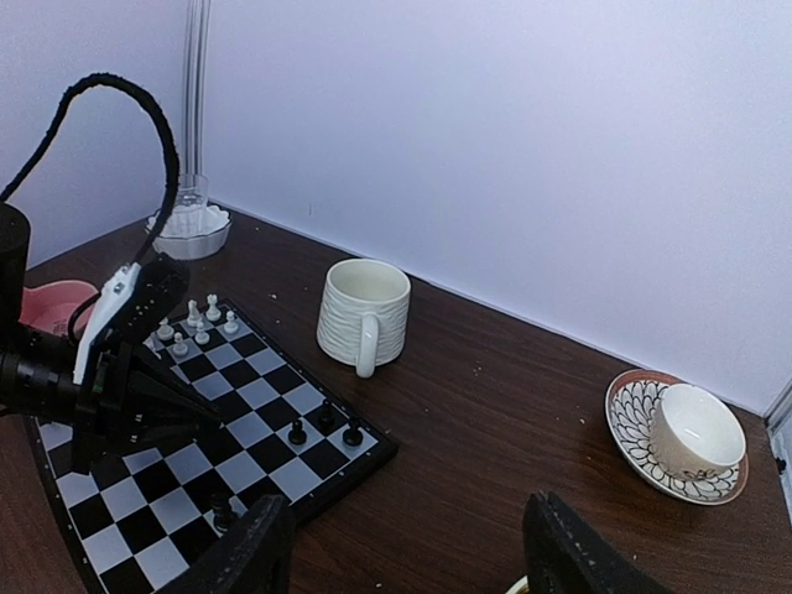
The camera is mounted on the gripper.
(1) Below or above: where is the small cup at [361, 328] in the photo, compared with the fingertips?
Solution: above
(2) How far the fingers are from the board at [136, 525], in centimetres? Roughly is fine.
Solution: 27 centimetres
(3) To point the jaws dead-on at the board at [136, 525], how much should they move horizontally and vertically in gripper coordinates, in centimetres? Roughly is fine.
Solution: left 20 centimetres, down 16 centimetres
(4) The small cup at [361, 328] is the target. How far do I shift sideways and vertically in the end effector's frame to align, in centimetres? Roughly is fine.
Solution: left 4 centimetres, down 10 centimetres
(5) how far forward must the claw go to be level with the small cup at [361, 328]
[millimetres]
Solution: 291 millimetres
